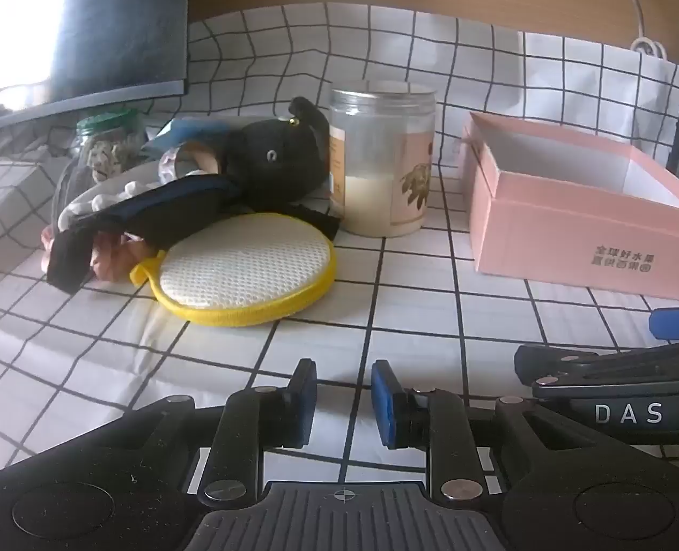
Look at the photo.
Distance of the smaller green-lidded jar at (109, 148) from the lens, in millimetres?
294 mm
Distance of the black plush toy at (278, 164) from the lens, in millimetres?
275 mm
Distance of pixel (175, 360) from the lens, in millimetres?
189 mm
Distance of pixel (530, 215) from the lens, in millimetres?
211 mm
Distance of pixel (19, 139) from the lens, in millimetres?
413 mm
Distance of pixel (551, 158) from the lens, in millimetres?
348 mm
